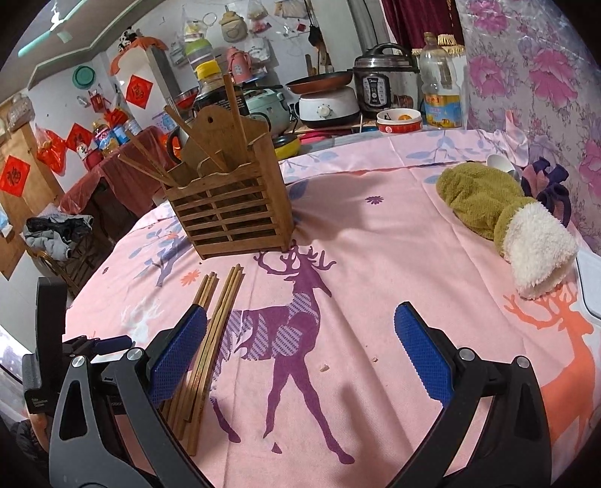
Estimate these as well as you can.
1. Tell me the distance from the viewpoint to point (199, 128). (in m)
That's 0.265 meters.
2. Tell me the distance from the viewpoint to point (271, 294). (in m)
That's 0.233 meters.
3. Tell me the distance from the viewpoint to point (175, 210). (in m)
That's 0.280 meters.
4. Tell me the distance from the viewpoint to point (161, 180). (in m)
That's 0.252 meters.
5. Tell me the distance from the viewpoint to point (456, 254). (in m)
That's 0.199 meters.
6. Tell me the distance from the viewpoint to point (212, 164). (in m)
That's 0.257 meters.
